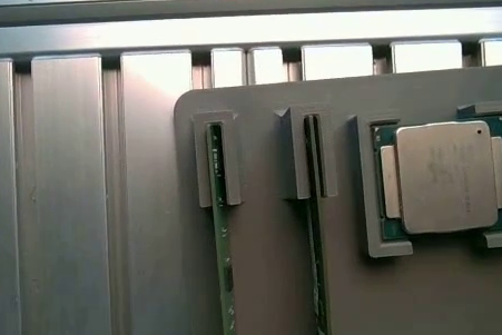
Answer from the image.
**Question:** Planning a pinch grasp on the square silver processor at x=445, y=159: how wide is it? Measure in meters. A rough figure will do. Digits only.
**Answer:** 0.04

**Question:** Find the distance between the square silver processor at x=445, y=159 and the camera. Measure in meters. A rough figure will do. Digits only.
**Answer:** 0.17

